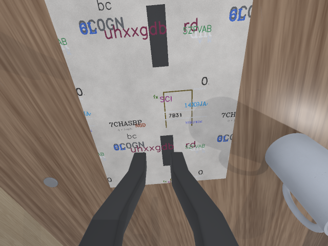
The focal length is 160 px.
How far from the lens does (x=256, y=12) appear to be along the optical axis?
17.3cm

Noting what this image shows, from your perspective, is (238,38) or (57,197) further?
(57,197)

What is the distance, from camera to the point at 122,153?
25.9 cm

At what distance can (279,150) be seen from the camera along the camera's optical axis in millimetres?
244

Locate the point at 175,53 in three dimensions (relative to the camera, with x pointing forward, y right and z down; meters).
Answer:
(0.190, 0.013, -0.081)

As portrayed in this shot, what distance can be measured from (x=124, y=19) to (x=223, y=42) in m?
0.112

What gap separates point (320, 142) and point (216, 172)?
17.2cm

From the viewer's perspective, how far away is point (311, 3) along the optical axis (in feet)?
0.559

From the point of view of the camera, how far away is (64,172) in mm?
275

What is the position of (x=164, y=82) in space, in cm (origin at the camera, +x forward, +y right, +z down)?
(20.6, 0.1, -5.1)

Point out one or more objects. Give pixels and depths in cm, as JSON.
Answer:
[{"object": "mug", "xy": [302, 177], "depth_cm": 20.3}, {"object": "coin", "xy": [51, 182], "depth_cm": 28.2}]

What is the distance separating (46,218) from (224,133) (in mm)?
391

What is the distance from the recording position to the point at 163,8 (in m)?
0.168

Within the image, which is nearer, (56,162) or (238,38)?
(238,38)

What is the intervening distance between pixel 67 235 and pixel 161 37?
0.453 metres

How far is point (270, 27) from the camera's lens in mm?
180

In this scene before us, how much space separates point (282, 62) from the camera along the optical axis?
199mm

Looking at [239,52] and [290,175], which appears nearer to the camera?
[239,52]
